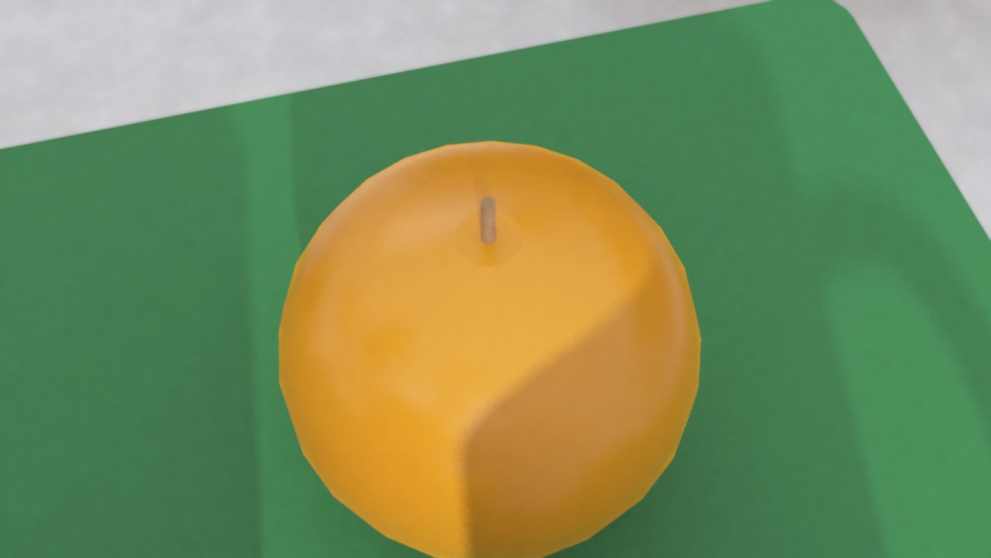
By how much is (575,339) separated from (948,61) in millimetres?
1510

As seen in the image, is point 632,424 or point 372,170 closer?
point 632,424

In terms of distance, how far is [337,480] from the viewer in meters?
0.21

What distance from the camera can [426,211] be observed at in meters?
0.20

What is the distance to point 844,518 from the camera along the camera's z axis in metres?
0.25

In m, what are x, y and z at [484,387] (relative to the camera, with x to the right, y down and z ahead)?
(-0.002, 0.018, 0.188)

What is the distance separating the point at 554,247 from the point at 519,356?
0.068 ft

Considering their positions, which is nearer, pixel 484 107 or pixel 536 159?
pixel 536 159

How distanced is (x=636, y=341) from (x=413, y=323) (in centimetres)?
3.9

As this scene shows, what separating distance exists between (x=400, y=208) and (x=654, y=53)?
14.7cm

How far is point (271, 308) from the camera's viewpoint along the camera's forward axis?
0.916 ft

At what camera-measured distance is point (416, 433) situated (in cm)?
19.1

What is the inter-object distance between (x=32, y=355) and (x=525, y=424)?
142 millimetres

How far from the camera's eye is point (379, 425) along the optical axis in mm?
193

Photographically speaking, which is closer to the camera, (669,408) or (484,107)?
(669,408)

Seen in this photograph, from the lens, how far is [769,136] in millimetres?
309

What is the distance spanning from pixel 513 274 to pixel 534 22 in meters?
1.44

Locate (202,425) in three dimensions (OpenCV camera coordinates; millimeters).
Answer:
(-67, 34, 262)

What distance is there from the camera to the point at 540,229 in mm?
199

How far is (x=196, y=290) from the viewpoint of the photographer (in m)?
0.28

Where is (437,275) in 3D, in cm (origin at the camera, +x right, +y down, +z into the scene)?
(-1.0, -0.1, 19.4)
